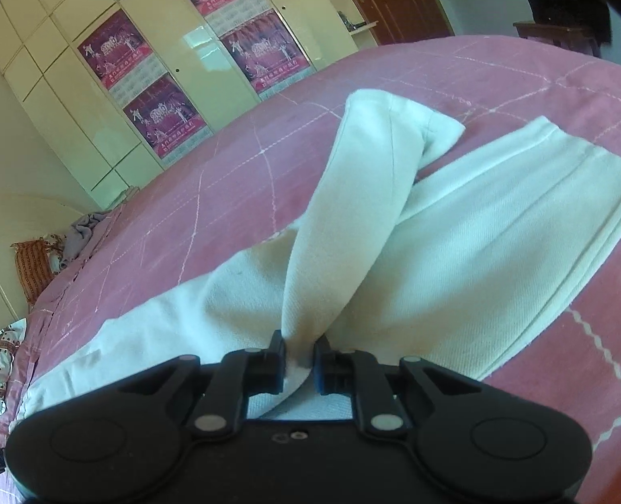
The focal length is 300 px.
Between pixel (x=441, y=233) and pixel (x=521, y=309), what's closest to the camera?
pixel (x=521, y=309)

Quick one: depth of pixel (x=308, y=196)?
approx. 0.365 m

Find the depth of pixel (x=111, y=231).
approx. 1.143 m

